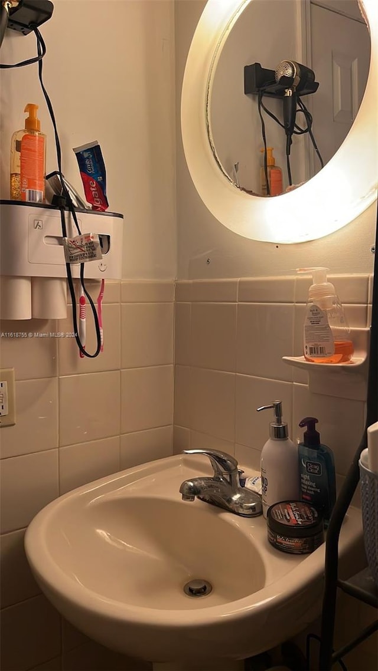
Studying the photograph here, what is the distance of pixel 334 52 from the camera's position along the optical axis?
35.6 inches

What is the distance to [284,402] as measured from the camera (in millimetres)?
1021

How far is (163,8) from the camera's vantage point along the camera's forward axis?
1.25 metres

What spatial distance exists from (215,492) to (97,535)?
266 mm

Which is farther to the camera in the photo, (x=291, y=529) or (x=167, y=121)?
(x=167, y=121)

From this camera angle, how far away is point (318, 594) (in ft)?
2.51

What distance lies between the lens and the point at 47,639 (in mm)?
1095

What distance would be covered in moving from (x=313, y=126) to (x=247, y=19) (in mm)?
337

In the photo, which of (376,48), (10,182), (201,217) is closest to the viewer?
(376,48)

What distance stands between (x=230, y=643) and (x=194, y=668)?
0.95ft

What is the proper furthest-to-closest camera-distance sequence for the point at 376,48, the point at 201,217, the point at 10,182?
1. the point at 201,217
2. the point at 10,182
3. the point at 376,48

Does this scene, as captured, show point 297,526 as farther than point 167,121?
No

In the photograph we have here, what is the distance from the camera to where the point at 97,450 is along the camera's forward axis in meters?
1.16

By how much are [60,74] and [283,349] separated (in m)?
0.77

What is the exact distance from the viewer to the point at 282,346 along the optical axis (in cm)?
102

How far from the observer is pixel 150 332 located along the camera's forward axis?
1.24 metres

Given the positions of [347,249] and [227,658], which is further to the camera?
[347,249]

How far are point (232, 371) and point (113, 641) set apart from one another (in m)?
0.60

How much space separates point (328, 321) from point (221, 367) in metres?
0.36

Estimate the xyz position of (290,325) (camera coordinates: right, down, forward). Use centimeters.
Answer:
(21, -2, 101)

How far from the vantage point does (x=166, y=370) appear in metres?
1.28

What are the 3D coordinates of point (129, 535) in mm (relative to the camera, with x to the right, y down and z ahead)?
(-128, 430, 1058)

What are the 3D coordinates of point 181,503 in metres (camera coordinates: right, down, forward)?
(-0.02, 0.35, 1.04)
